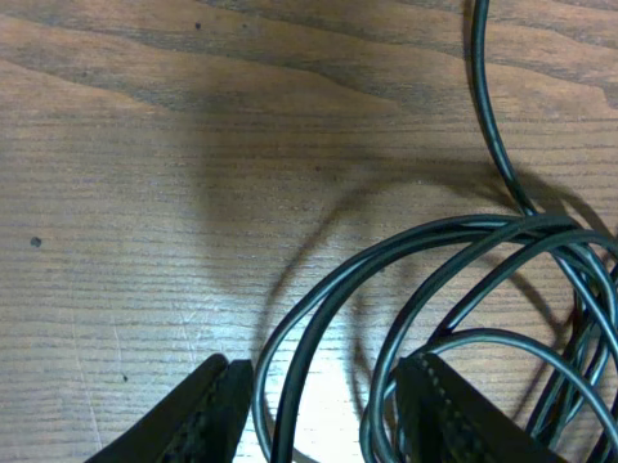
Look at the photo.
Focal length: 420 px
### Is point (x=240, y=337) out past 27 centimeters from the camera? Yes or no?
No.

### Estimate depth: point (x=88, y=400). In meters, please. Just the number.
0.156

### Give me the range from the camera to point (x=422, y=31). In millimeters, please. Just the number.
147

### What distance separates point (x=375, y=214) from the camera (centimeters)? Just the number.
15.4

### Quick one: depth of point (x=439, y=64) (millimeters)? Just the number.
149

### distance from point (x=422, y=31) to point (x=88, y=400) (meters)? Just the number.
0.182

